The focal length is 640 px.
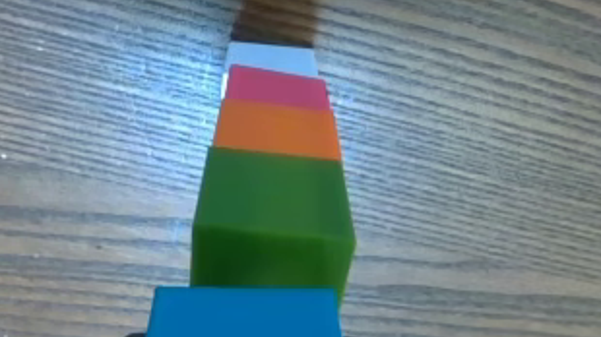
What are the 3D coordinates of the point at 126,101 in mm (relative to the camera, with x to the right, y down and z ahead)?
(-55, -21, 196)

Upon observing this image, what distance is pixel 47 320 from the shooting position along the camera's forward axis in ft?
0.78

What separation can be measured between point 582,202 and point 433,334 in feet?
0.24

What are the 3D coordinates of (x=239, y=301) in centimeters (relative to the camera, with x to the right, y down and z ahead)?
(-0.9, 1.8, 8.7)

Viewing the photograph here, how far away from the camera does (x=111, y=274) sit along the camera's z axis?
22.8 centimetres

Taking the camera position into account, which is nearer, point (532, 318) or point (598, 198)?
point (598, 198)

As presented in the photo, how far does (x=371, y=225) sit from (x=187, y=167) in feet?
0.22

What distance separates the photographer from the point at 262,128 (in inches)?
5.10

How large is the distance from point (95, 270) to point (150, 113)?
6.7cm

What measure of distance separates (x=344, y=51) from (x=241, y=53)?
0.104 ft

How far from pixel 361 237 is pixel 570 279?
0.08 metres

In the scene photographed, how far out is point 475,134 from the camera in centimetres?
20.8

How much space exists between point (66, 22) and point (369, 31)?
9.0 cm

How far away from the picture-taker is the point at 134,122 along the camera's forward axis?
0.20 m

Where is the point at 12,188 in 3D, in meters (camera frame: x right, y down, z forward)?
(-0.099, 0.007, 0.209)

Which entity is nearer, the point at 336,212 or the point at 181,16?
the point at 336,212

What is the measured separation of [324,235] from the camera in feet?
0.33

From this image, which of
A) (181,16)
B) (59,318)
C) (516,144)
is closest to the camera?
(181,16)

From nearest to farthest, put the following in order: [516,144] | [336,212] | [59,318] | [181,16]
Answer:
[336,212], [181,16], [516,144], [59,318]

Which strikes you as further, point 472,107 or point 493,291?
point 493,291

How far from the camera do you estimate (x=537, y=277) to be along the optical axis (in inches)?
9.31

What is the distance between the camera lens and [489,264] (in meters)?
0.23

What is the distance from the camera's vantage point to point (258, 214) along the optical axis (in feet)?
0.34
